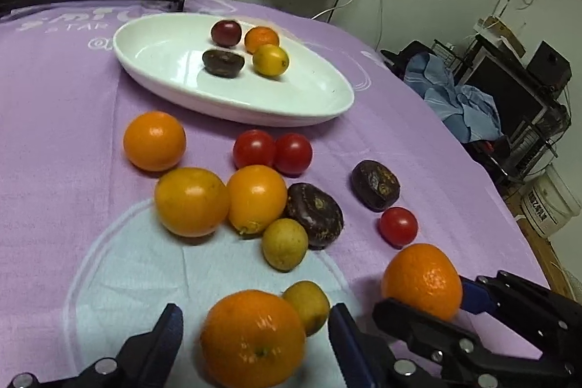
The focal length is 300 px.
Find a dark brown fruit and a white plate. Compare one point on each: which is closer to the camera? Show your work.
Dark brown fruit: at (309, 204), depth ≈ 17.7 cm
White plate: at (160, 50), depth ≈ 27.3 cm
Compare the depths: 17.7 < 27.3
Closer to the camera: dark brown fruit
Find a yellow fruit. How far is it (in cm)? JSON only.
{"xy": [307, 297], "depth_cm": 13.7}
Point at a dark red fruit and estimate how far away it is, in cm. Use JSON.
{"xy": [396, 224], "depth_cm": 20.0}
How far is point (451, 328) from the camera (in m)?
0.10
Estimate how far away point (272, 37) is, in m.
0.32
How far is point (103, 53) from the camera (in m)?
0.24
